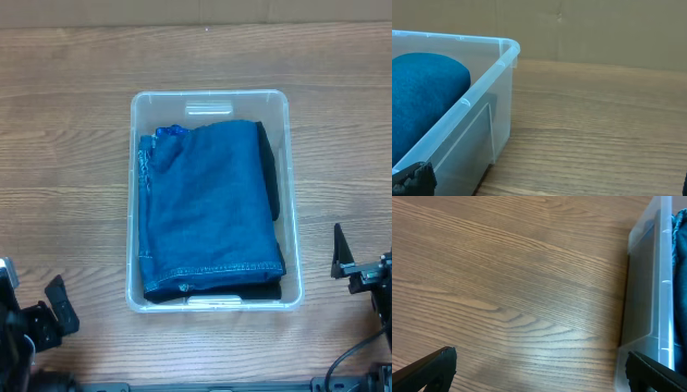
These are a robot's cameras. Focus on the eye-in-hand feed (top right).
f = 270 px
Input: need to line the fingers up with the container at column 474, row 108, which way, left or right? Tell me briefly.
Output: Left!
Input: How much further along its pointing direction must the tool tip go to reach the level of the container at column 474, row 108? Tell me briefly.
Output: 13 cm or so.
